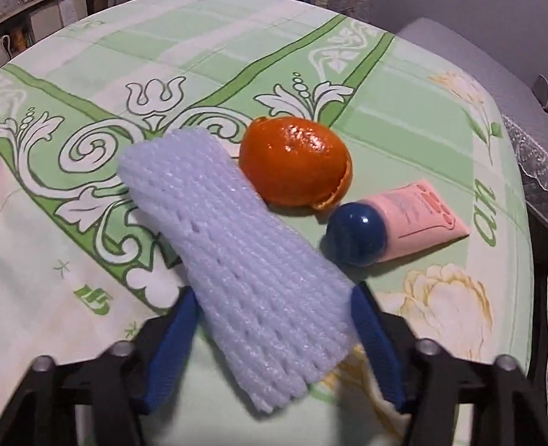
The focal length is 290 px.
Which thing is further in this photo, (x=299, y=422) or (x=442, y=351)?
(x=299, y=422)

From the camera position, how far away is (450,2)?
3.305 ft

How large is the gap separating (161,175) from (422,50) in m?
0.45

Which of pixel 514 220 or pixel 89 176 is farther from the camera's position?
pixel 514 220

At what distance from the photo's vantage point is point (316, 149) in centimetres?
15.0

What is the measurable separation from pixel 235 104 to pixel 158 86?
0.08 m

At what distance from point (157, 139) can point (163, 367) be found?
4.85 inches

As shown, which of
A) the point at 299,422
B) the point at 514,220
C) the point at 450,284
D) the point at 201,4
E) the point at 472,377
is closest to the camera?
the point at 472,377

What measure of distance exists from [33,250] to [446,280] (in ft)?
0.78

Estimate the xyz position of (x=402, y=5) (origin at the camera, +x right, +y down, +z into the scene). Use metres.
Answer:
(0.714, -1.204, 1.173)

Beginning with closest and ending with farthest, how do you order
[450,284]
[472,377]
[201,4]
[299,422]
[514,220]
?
[472,377] < [299,422] < [450,284] < [514,220] < [201,4]

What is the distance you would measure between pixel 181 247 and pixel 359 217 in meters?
0.08

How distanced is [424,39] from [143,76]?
1077 millimetres

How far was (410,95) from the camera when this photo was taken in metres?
0.26

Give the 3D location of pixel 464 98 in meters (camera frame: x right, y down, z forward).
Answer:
(0.237, -0.153, 0.282)

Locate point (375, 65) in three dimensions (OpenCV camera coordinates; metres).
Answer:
(0.119, -0.184, 0.293)

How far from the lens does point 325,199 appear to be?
0.519 feet

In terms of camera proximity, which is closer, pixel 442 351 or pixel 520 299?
pixel 442 351

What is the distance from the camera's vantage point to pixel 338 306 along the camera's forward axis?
11.7cm

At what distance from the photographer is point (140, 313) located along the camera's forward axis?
118 mm

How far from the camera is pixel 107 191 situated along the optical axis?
0.507 feet

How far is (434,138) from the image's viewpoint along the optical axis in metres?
0.22

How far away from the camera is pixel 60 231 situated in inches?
5.28
